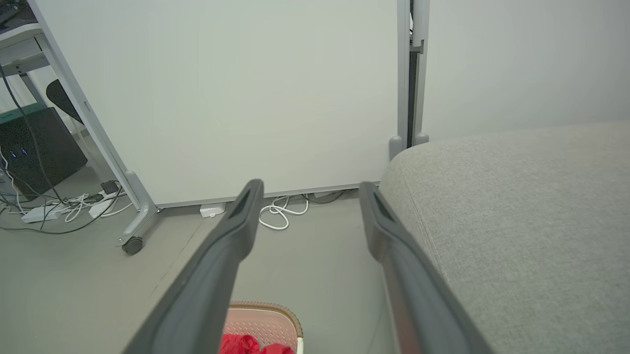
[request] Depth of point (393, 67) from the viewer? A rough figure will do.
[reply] roughly 25 inches
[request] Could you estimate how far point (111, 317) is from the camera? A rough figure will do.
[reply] roughly 25 inches
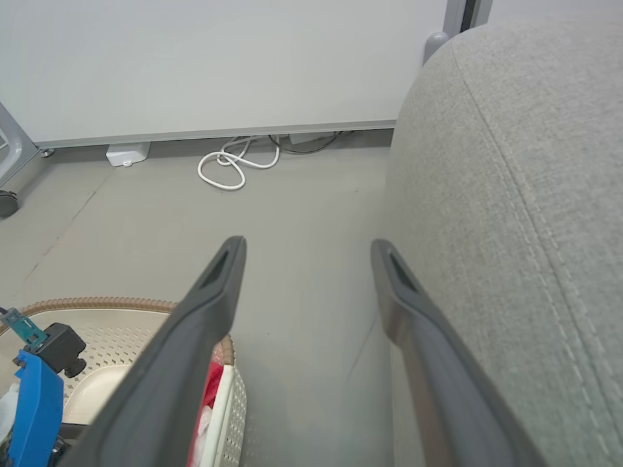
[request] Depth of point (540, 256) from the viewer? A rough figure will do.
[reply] roughly 5 inches
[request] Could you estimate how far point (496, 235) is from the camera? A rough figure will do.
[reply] roughly 6 inches
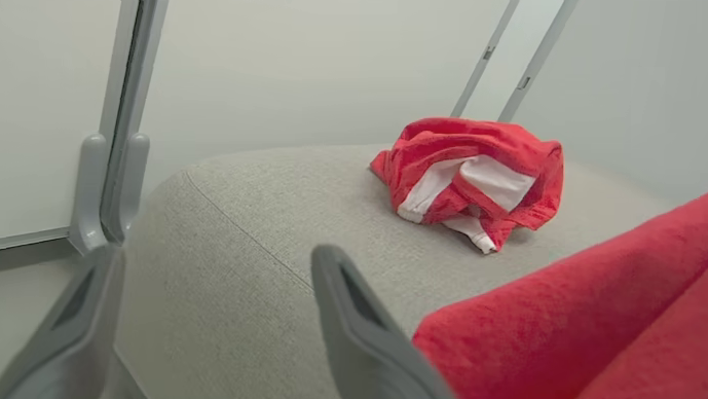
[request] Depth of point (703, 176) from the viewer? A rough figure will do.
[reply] roughly 49 inches
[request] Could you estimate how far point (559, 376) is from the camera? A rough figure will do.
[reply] roughly 9 inches
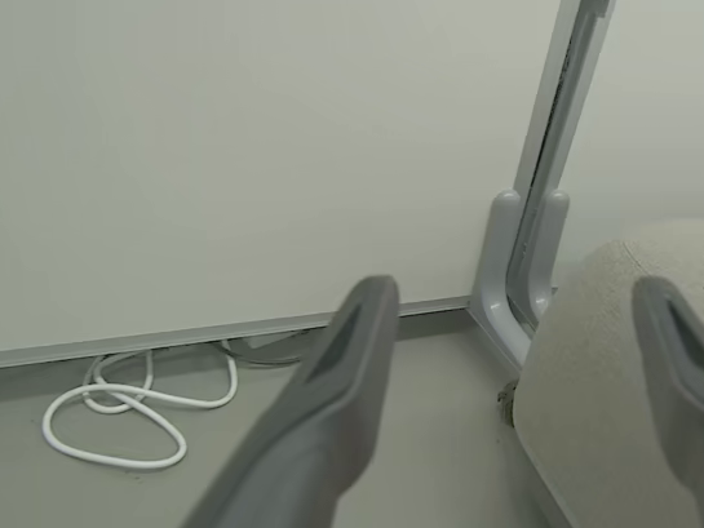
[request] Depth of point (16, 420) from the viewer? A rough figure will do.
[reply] roughly 30 inches
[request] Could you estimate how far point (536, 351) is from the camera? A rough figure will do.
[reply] roughly 22 inches
